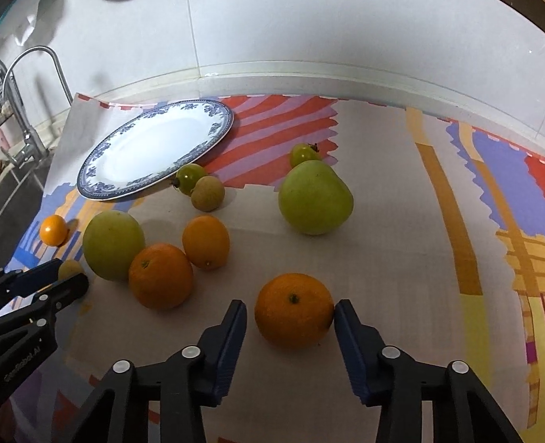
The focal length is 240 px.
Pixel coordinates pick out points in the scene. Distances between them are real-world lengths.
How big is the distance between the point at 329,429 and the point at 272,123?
0.977 feet

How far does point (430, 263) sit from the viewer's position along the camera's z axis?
14.7 centimetres

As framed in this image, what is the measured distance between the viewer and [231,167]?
0.228m

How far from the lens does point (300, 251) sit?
164 millimetres

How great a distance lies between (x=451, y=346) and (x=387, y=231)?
9.6 cm

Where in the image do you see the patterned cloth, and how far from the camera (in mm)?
(426,245), 158 mm

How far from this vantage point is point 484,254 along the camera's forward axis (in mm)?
146

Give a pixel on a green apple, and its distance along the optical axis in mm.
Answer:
(315, 197), 142 mm

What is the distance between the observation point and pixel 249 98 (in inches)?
12.78

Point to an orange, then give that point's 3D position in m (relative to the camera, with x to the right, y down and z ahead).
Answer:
(294, 310), at (0.009, 0.040, 0.104)

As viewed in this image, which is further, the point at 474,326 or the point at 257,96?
the point at 257,96

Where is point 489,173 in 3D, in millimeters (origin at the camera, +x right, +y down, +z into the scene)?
(268, -67, 212)

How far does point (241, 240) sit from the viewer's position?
17.3 centimetres

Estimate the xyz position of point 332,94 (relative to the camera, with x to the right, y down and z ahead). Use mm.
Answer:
(81, -179, 302)

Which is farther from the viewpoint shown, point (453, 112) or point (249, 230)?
point (453, 112)

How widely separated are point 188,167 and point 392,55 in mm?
293

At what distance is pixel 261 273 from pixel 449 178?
0.214 meters

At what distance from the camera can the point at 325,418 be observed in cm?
9.3

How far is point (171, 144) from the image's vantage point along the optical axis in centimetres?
27.0

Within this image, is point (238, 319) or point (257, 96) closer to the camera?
point (238, 319)
